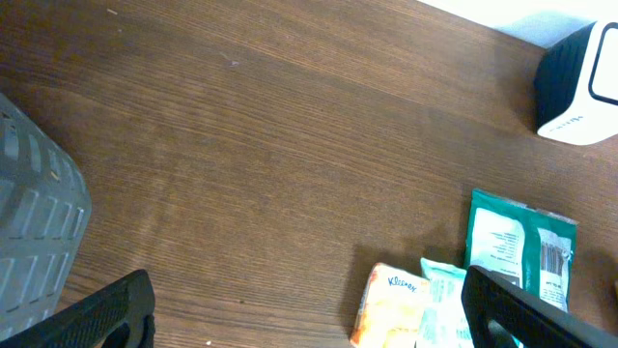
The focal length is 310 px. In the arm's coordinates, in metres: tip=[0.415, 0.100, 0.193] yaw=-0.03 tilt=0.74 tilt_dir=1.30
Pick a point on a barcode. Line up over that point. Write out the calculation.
Barcode: at (552, 259)
Going straight down, the gripper lands at: (260, 267)
Offset right in the picture ≈ 0.318 m
Offset up in the picture ≈ 0.009 m
Picture right, in the arm's axes = (cos(yaw), sin(yaw)) = (cos(-0.03), sin(-0.03)) = (1.000, -0.030)
Picture up, in the arm's axes = (-sin(yaw), cos(yaw)) = (0.030, 1.000)
Move = offset right × picture right + offset up × picture up = 0.318 × (1.000, -0.030) + 0.009 × (0.030, 1.000) = (0.318, -0.001) m
Goal = tip + move = (0.415, 0.100) + (0.318, -0.001) = (0.733, 0.099) m
Length of the move = √(0.318² + (-0.001)²) = 0.318 m
Lined up to begin with (within 0.02 m)? 0.318 ≥ 0.02, so no
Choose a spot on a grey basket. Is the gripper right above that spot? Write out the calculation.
Grey basket: at (45, 204)
Going straight down, the gripper lands at: (260, 267)
Offset right in the picture ≈ -0.136 m
Offset up in the picture ≈ 0.037 m
Picture right, in the arm's axes = (cos(yaw), sin(yaw)) = (cos(-0.03), sin(-0.03)) = (1.000, -0.030)
Picture up, in the arm's axes = (-sin(yaw), cos(yaw)) = (0.030, 1.000)
Move = offset right × picture right + offset up × picture up = -0.136 × (1.000, -0.030) + 0.037 × (0.030, 1.000) = (-0.135, 0.041) m
Goal = tip + move = (0.415, 0.100) + (-0.135, 0.041) = (0.280, 0.141) m
Length of the move = √((-0.135)² + 0.041²) = 0.141 m
Lined up (within 0.02 m)? 0.141 ≥ 0.02, so no
